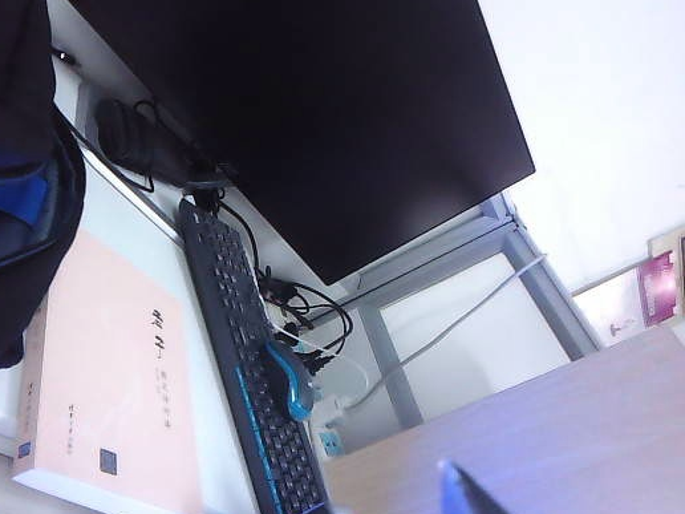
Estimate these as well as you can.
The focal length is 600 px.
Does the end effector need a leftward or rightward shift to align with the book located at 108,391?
left
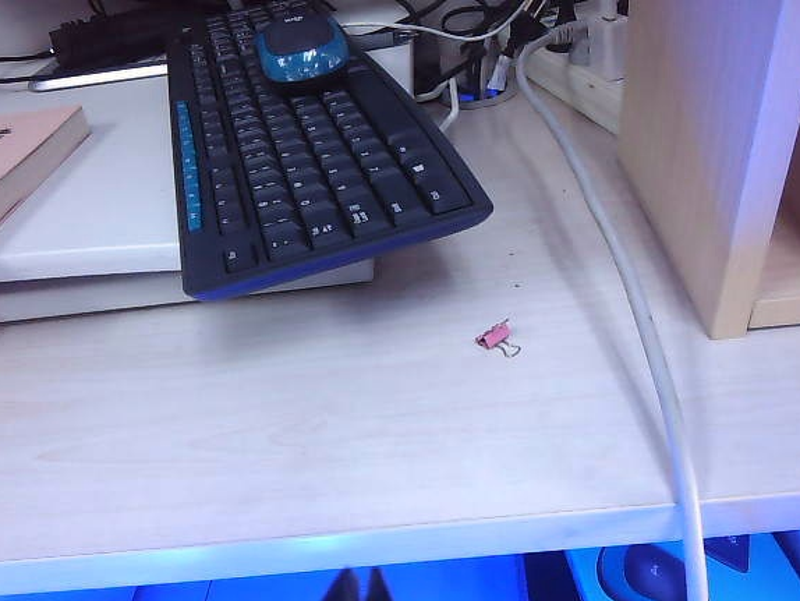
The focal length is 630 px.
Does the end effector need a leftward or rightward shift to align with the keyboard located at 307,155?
left
